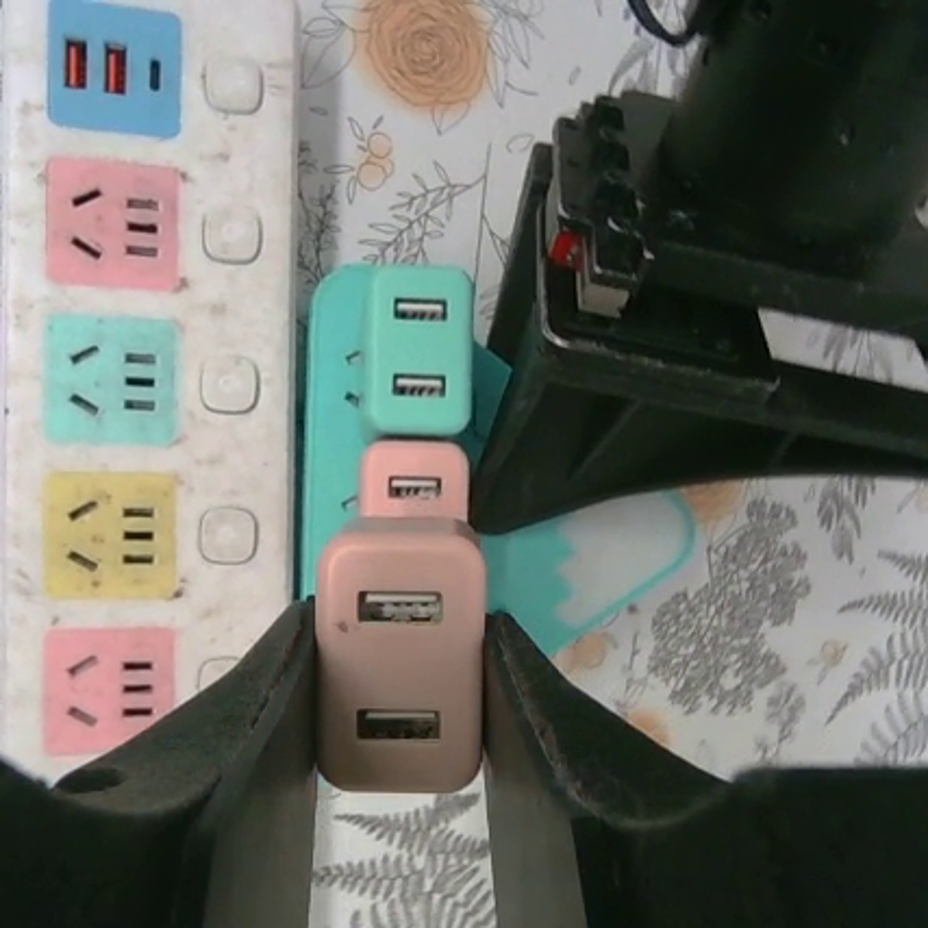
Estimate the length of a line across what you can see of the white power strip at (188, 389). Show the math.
Physical size ≈ 7.5 cm
Endpoints: (3, 389), (290, 390)
Apparent size = √((290 - 3)² + (390 - 389)²) = 287 px
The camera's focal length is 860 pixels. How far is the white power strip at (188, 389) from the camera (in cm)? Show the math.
Distance = focal length · physical size / apparent size = 860 · 7.5 / 287 = 22.5 cm
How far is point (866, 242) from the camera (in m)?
0.176
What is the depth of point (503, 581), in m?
0.249
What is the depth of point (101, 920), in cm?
4.7
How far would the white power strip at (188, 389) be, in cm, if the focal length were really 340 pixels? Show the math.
Distance = focal length · physical size / apparent size = 340 · 7.5 / 287 = 8.9 cm
